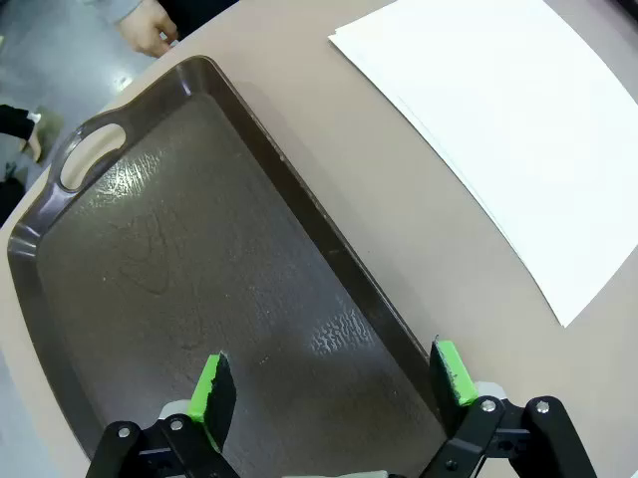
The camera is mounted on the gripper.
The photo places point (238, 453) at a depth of 9.3 inches.
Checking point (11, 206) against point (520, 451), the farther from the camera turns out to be point (11, 206).
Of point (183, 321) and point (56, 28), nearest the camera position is point (183, 321).
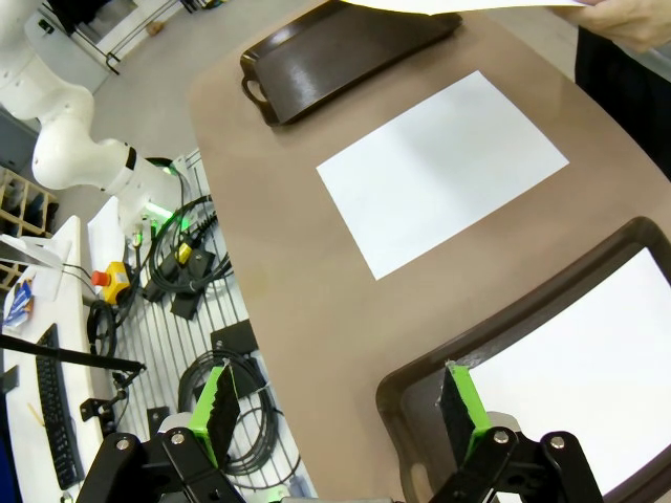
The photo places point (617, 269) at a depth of 13.8 inches.
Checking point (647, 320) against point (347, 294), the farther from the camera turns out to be point (347, 294).
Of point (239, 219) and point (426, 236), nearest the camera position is point (426, 236).
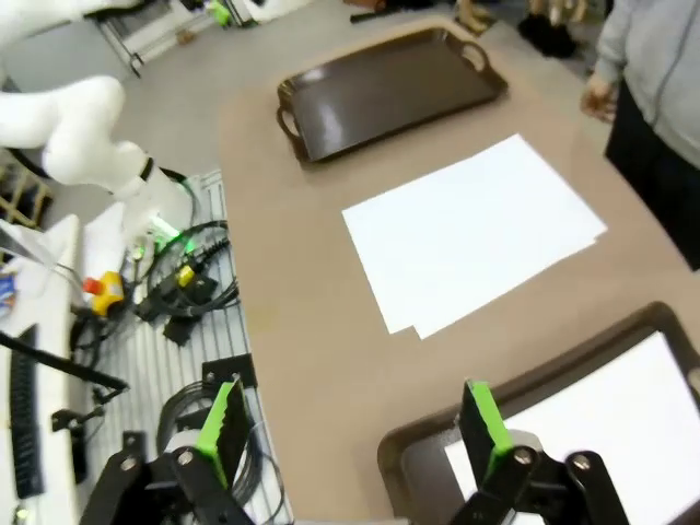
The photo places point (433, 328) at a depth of 18.3 inches.
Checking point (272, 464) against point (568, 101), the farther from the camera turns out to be point (568, 101).
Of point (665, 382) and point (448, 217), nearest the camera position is point (665, 382).
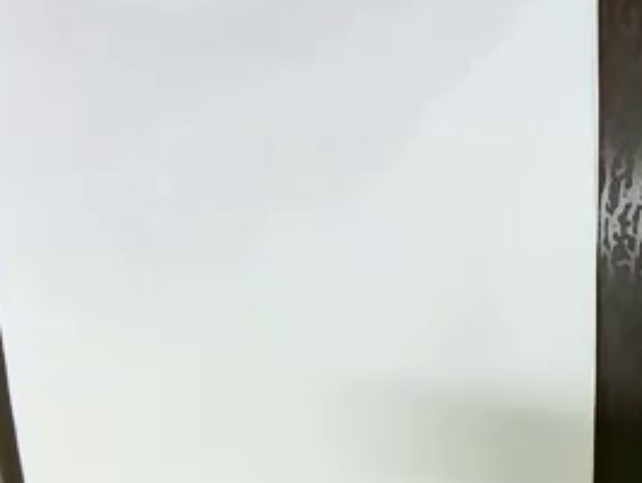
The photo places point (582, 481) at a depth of 7.1 inches.
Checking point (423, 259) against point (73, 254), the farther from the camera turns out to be point (73, 254).
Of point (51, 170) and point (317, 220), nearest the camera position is point (317, 220).
